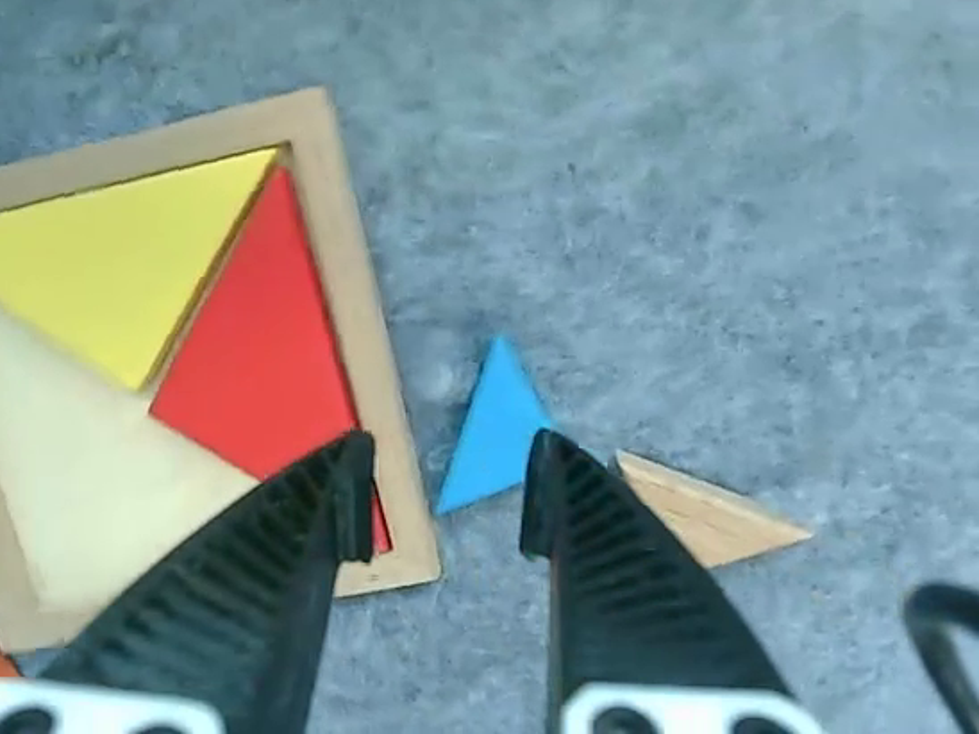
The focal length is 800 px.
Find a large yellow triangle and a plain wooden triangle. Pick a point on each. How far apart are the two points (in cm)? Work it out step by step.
Large yellow triangle: at (104, 268), depth ~ 19.4 cm
Plain wooden triangle: at (722, 527), depth ~ 18.8 cm
Gap in the image plane ~ 15.8 cm
Depth gap = 19.4 - 18.8 = 0.6 cm
Straight-line distance = sqrt(gap in the image plane**2 + depth gap**2) = sqrt(15.8**2 + 0.6**2) = 15.8 cm
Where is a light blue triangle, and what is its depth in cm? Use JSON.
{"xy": [504, 417], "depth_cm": 18.8}
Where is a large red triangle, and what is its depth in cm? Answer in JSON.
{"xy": [254, 386], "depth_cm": 19.6}
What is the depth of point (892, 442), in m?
0.186
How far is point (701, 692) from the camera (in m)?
0.077
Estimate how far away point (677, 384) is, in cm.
18.9
